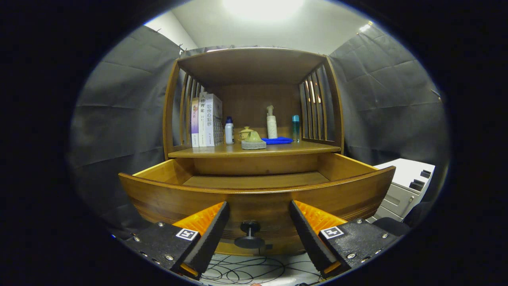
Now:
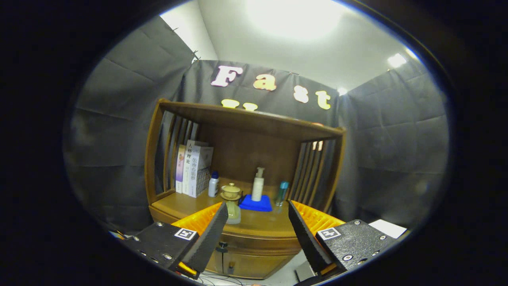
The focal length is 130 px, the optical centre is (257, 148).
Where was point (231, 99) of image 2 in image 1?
hidden
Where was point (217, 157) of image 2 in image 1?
[226, 111]
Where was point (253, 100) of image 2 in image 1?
hidden
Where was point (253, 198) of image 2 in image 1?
[270, 137]
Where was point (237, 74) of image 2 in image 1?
hidden
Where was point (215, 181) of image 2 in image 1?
[230, 125]
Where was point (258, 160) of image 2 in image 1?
[266, 106]
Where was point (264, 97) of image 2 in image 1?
hidden
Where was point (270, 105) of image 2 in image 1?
hidden
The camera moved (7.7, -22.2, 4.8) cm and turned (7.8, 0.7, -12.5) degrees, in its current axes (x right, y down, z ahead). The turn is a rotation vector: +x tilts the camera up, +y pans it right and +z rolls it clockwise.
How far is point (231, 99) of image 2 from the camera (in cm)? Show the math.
In image 1: hidden, so can't triangulate
Estimated depth ≈ 106.7 cm
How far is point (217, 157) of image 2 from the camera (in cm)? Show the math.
In image 1: (226, 111)
Lens distortion: too large to triangulate
Estimated depth ≈ 64.1 cm
